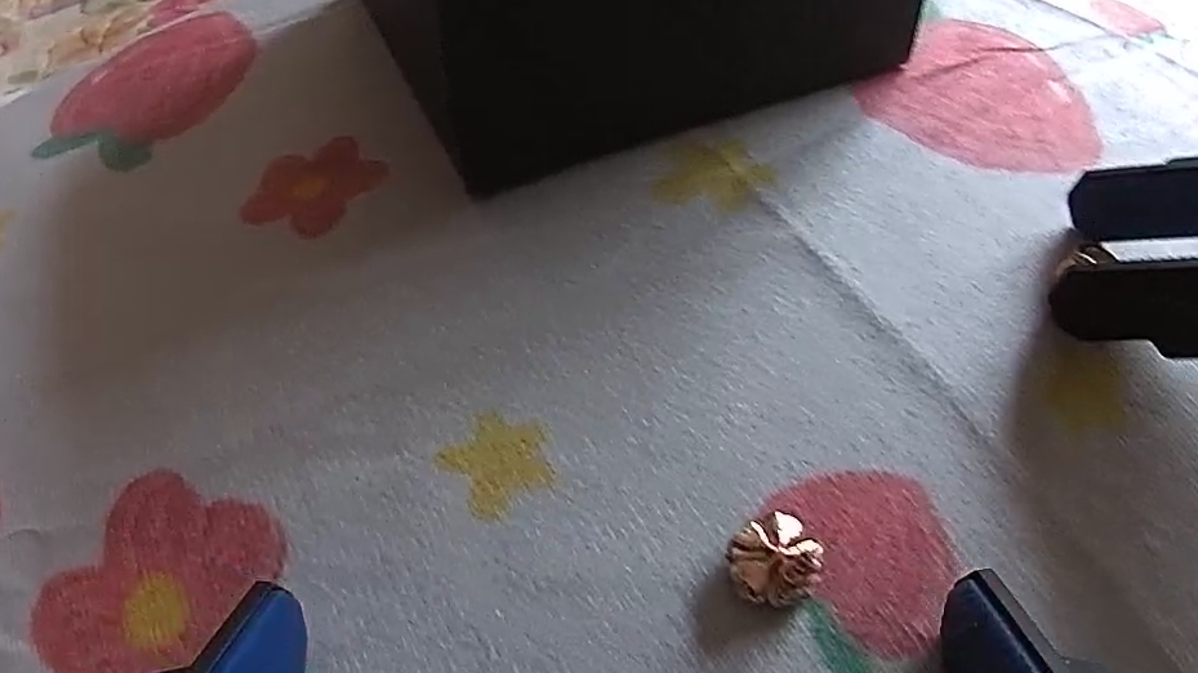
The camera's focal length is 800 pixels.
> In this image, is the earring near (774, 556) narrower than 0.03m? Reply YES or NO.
YES.
